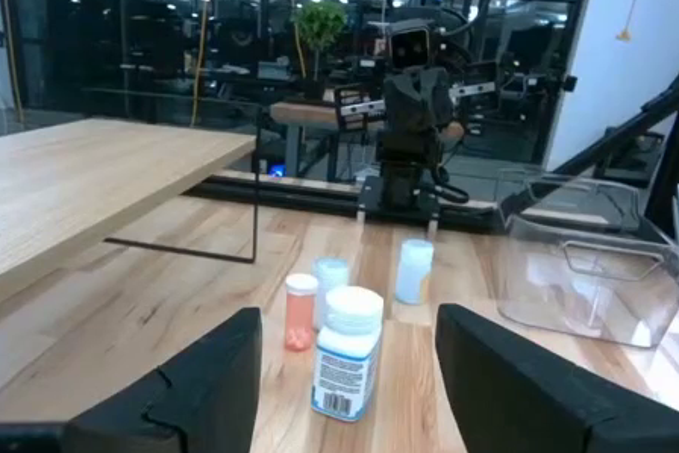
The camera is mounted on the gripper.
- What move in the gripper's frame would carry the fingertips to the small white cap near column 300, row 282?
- Left 0.5 inches, down 4.3 inches and forward 10.5 inches.
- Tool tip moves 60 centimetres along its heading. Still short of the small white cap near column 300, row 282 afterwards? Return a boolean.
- False
